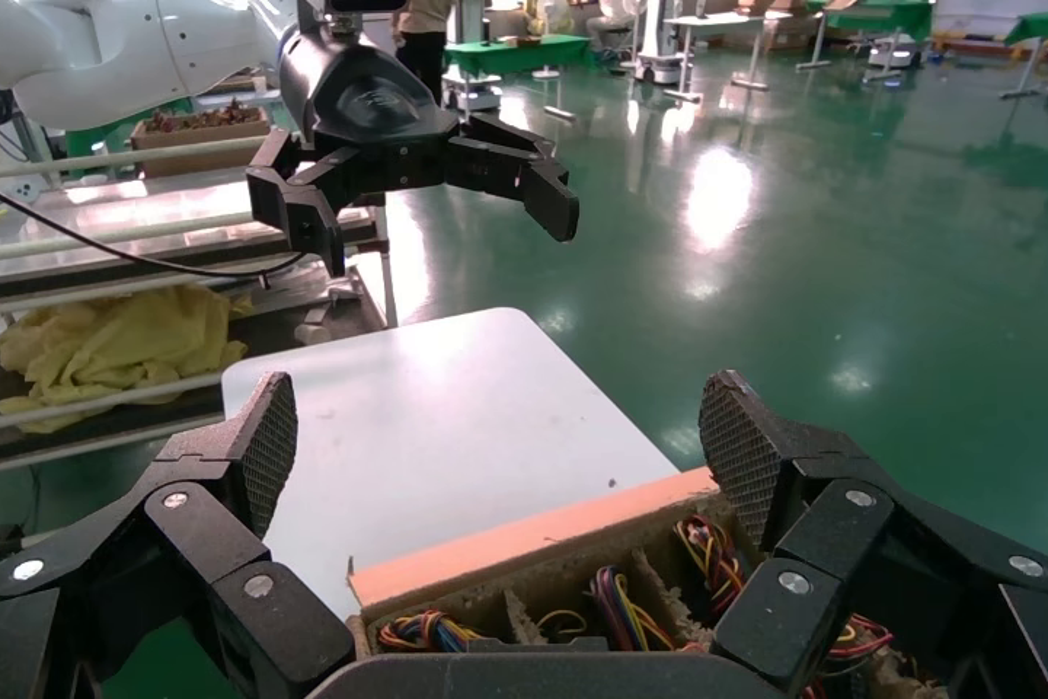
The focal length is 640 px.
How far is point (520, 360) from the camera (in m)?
1.124
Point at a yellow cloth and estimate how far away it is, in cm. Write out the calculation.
Position in the image: (101, 348)
Opposite edges: (1, 366), (227, 323)
Apparent size = sqrt((227 - 1)^2 + (366 - 323)^2) = 230 px
Real size ≈ 57.2 cm
Depth = focal length * real size / apparent size = 640 * 57.2 / 230 = 159.2 cm
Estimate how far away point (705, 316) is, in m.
2.632
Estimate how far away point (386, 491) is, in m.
0.867
